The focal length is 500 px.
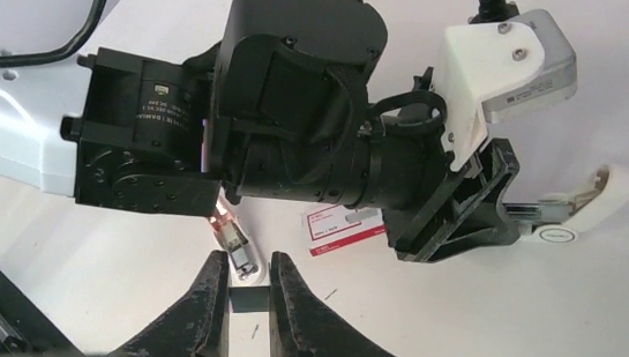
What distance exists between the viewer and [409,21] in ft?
1.721

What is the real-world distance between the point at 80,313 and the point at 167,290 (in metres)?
0.106

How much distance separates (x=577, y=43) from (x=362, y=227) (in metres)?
0.235

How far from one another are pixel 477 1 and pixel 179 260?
380 millimetres

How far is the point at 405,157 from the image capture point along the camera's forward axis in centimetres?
27.5

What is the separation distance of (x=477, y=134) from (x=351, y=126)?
0.058 metres

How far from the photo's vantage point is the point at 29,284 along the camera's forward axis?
521mm

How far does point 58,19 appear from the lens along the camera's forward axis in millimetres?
781

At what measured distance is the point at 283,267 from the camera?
0.127 m

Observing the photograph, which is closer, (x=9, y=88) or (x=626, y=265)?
(x=9, y=88)

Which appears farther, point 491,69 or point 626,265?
point 626,265

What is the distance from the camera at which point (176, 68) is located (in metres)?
0.262

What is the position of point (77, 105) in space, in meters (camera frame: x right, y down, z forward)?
(-0.112, -0.035, 0.226)

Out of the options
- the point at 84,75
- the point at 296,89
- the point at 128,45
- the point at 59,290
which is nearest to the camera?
the point at 296,89

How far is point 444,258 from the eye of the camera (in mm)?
346

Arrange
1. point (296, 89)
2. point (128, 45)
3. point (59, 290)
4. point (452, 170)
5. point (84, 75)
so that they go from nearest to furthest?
1. point (296, 89)
2. point (84, 75)
3. point (452, 170)
4. point (59, 290)
5. point (128, 45)

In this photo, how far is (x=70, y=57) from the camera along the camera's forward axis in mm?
243

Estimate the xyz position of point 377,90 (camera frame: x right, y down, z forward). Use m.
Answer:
(0.059, -0.083, 0.490)

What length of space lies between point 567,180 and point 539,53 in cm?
18.8

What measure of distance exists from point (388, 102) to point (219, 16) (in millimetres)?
439

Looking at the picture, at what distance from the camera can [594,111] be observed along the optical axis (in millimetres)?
402

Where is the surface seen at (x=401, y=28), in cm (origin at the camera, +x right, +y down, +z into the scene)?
(8.5, -15.1, 52.3)

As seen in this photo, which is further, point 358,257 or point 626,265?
point 358,257
